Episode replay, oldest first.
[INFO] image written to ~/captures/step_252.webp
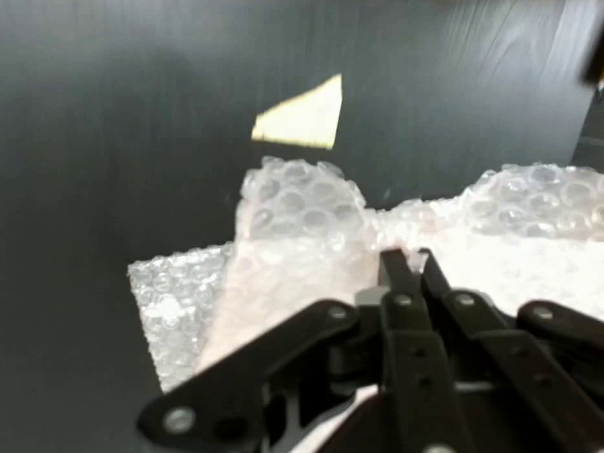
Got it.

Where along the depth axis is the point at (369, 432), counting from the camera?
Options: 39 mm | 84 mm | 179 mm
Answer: 84 mm
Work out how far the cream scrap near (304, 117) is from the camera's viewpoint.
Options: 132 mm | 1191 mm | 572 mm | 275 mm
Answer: 275 mm
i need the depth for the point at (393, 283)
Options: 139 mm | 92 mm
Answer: 139 mm
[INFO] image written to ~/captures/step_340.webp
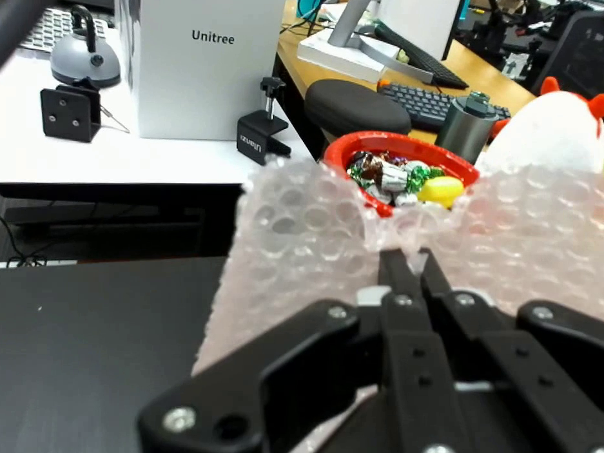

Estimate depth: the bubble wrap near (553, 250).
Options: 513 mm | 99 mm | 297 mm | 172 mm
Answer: 172 mm
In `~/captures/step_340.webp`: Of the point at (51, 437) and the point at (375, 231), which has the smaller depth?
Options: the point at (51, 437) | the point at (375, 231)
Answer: the point at (375, 231)
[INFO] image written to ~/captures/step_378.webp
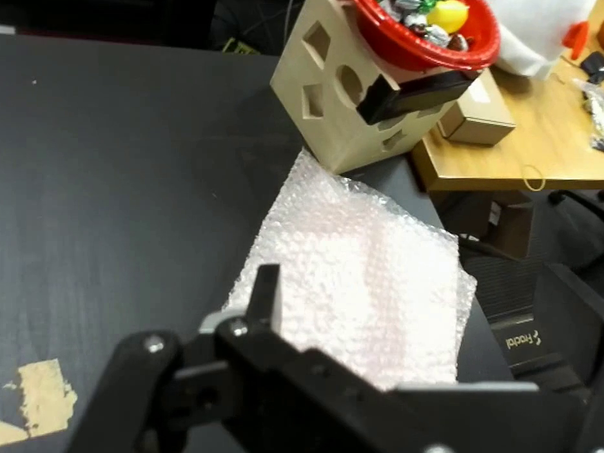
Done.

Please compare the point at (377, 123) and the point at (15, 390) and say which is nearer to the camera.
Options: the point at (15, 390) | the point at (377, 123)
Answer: the point at (15, 390)
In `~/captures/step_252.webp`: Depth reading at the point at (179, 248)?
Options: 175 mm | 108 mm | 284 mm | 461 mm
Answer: 284 mm
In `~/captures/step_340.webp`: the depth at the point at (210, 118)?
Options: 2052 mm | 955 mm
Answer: 955 mm
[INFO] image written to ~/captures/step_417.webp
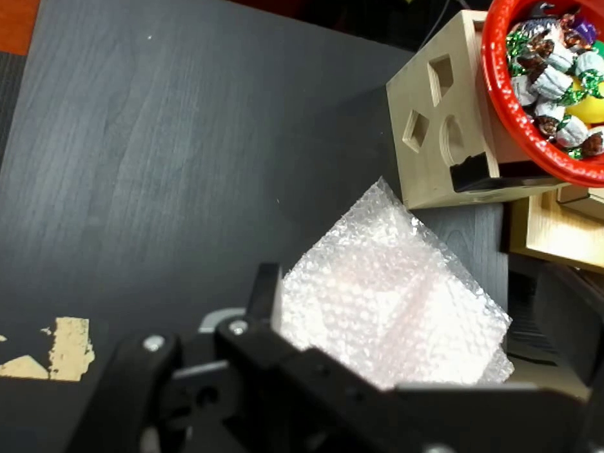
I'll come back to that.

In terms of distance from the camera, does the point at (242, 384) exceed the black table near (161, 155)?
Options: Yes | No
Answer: No
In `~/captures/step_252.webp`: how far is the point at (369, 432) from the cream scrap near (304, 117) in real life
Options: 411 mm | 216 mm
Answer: 216 mm
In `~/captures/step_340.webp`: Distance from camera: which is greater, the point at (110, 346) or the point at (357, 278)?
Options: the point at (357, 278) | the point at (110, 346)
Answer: the point at (110, 346)
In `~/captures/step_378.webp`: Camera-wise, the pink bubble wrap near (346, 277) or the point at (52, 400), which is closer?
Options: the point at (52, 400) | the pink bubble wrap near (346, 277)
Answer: the point at (52, 400)
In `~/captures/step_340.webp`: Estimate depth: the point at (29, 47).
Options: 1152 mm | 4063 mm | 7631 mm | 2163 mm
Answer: 1152 mm
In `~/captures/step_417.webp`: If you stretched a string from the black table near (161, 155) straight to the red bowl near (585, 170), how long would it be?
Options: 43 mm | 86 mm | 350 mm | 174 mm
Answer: 350 mm
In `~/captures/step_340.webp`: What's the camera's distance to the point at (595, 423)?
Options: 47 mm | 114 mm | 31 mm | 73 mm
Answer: 73 mm
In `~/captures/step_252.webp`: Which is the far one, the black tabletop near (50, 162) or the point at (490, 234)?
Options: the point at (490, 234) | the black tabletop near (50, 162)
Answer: the black tabletop near (50, 162)
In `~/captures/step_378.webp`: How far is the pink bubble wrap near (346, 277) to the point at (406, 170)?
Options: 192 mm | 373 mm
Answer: 192 mm
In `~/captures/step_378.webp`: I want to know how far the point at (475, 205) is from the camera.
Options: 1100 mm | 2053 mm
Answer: 1100 mm
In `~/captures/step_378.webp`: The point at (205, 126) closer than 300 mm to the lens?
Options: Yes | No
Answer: No
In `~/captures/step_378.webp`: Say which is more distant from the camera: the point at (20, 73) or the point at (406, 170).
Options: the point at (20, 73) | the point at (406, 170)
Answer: the point at (406, 170)
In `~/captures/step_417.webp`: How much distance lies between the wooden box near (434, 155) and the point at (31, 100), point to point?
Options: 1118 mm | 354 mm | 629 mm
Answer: 354 mm
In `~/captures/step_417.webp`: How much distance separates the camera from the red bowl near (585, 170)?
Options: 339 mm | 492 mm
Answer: 339 mm
